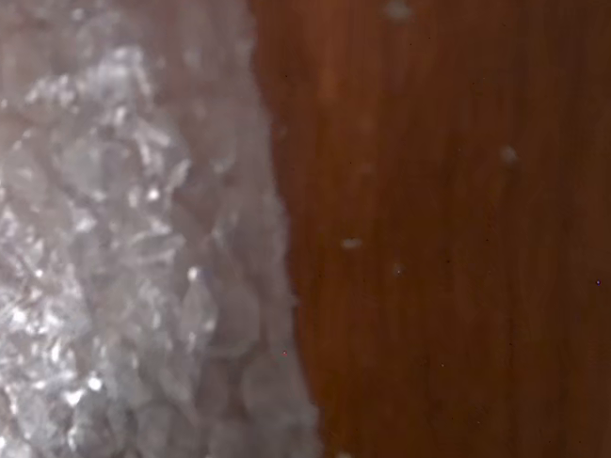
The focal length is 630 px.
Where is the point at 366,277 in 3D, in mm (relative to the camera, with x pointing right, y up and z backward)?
(5, -5, -74)

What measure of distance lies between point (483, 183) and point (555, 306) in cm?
1.3

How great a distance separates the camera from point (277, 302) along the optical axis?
0.247ft

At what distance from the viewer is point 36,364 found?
80mm

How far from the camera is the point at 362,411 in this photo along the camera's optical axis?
0.08 metres

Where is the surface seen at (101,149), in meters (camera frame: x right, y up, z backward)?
(-0.022, 0.009, -0.070)

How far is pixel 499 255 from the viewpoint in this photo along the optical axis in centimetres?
7.3

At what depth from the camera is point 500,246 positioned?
72 mm

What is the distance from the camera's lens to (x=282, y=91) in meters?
0.07

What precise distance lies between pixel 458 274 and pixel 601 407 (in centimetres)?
1.9

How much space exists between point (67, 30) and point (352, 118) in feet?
0.10

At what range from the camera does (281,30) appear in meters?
0.07

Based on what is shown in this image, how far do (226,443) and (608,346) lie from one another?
1.57 inches

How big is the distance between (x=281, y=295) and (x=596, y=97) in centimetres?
3.1

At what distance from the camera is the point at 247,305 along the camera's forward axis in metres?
0.08

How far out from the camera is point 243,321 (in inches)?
3.00

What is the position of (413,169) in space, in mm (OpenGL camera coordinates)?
(9, 5, -70)

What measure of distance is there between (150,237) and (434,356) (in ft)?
0.10
